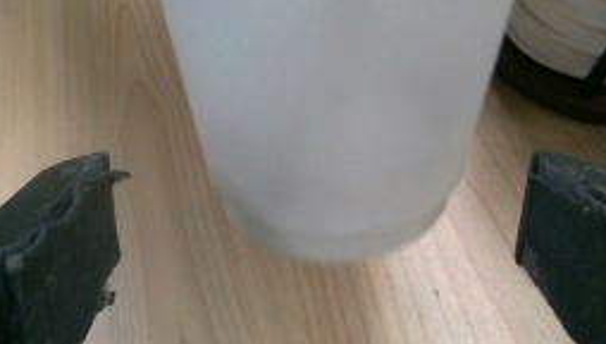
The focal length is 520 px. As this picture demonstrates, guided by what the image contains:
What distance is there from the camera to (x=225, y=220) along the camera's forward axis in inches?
8.30

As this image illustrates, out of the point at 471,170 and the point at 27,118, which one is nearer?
the point at 471,170

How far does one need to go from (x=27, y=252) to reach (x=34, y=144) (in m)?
0.197

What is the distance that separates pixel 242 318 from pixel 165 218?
53 mm

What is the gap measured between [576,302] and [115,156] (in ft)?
0.641

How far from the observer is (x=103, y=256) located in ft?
0.281

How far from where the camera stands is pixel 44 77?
0.256m

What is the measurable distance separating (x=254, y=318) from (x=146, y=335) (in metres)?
0.040

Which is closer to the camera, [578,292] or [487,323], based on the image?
[578,292]

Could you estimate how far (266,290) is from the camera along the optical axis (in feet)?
0.643

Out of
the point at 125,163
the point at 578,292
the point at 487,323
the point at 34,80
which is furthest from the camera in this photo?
the point at 34,80

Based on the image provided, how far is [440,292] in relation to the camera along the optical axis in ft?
0.627

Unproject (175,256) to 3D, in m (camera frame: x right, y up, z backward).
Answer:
(-0.051, -0.033, -0.204)

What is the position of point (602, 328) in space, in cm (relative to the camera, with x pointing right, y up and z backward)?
(4.3, -2.2, -7.8)

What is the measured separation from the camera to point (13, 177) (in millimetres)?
228

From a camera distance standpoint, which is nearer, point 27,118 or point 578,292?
point 578,292

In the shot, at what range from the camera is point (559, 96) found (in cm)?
21.5

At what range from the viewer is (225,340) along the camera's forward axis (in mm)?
188

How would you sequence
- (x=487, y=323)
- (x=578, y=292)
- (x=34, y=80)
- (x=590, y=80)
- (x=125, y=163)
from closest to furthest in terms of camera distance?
(x=578, y=292)
(x=487, y=323)
(x=590, y=80)
(x=125, y=163)
(x=34, y=80)

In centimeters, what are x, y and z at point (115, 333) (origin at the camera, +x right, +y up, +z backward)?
(-7.0, -6.0, -19.2)

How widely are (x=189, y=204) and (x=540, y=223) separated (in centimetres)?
15.2

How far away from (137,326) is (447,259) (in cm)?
11.8

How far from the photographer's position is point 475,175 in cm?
21.3
